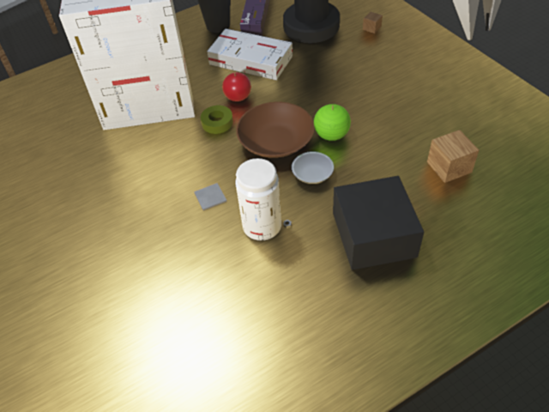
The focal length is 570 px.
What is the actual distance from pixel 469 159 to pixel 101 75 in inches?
27.50

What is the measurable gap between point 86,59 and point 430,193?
67.6 centimetres

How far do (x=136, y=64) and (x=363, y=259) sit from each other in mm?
558

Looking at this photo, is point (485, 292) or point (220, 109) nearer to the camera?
point (485, 292)

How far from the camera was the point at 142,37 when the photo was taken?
103.5cm

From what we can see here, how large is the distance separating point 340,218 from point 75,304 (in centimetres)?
45.9

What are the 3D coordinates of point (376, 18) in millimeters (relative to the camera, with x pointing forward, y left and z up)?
(1329, -234, 433)

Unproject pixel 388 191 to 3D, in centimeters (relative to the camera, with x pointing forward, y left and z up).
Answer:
(94.9, -18.7, 2.3)

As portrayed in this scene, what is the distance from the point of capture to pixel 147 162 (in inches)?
44.17

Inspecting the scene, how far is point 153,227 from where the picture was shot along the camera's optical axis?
1019mm

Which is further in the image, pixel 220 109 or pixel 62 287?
pixel 220 109

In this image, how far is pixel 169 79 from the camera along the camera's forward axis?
111.5cm

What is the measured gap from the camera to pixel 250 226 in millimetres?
958

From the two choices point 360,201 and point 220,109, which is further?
point 220,109

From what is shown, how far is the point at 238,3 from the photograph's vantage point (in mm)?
1463

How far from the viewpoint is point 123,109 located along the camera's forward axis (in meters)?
1.15

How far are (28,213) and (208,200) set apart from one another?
339 millimetres

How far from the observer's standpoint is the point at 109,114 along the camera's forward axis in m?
1.16

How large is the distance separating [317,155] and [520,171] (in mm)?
368

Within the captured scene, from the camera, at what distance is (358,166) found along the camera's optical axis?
1.08 meters

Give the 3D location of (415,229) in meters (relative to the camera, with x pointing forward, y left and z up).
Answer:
(0.898, -0.220, -0.037)
